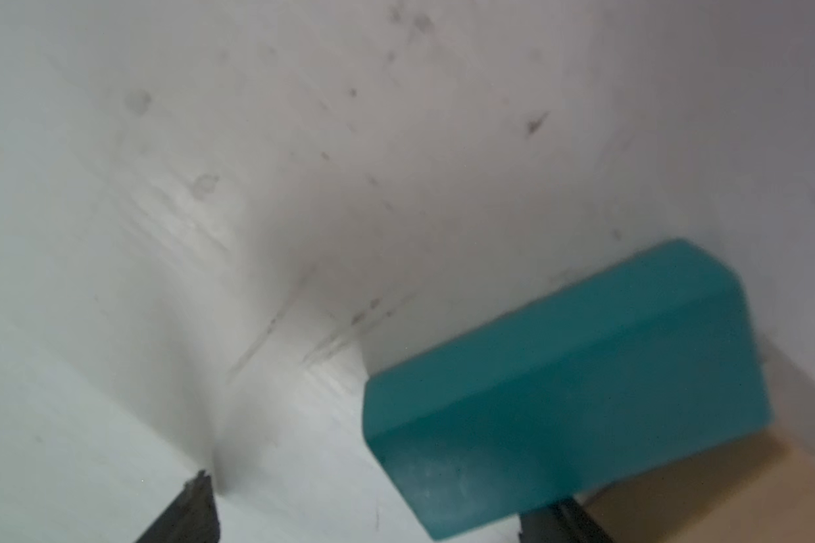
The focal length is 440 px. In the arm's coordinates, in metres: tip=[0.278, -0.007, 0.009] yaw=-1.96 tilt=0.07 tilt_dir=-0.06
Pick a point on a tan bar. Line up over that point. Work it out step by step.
Tan bar: pixel (707, 511)
Spot straight below the gripper: (378, 495)
Gap right in the picture ≈ 0.054 m
Gap up in the picture ≈ 0.018 m (measured parallel to the ground, though from here the point appears below the landing spot)
Picture right, in the arm's axes = (cos(yaw), sin(yaw)) = (cos(-1.96), sin(-1.96)) = (-0.379, -0.925)
Picture up, in the arm's axes = (-sin(yaw), cos(yaw)) = (0.925, -0.379)
Move = gap right × picture right + gap up × picture up = 0.054 × (-0.379, -0.925) + 0.018 × (0.925, -0.379) = (-0.004, -0.057) m
New position = tip + move = (0.278, -0.007) + (-0.004, -0.057) = (0.274, -0.064) m
Distance to move = √((-0.004)² + (-0.057)²) = 0.057 m
Lined up already (within 0.02 m)? 0.057 ≥ 0.02, so no
